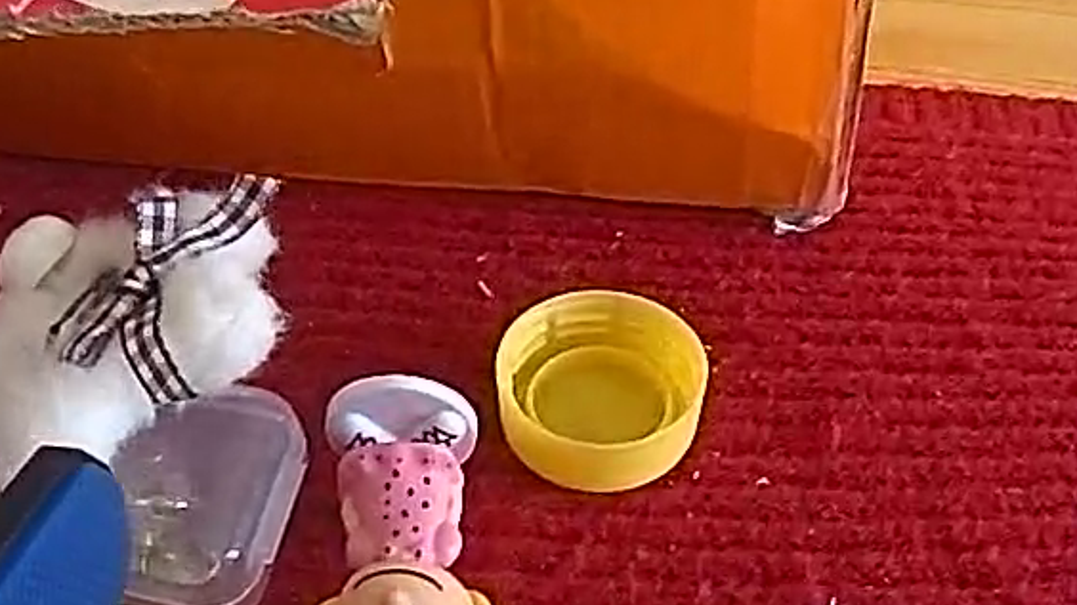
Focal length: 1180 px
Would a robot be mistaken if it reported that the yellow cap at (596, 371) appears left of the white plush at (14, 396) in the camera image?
yes
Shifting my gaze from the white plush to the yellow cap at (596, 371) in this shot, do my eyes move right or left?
right
